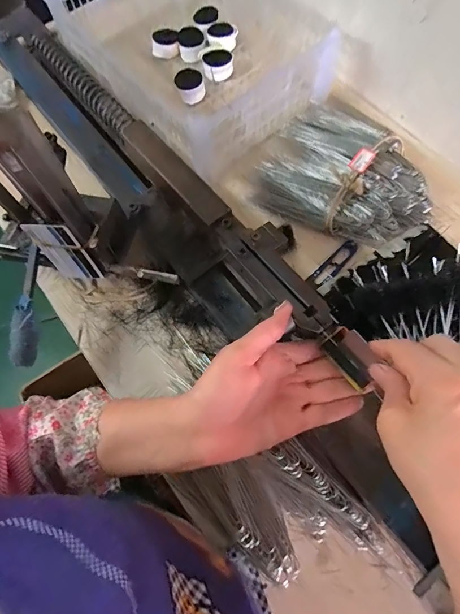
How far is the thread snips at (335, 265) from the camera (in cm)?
49.2
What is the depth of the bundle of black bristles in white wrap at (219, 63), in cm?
60.5
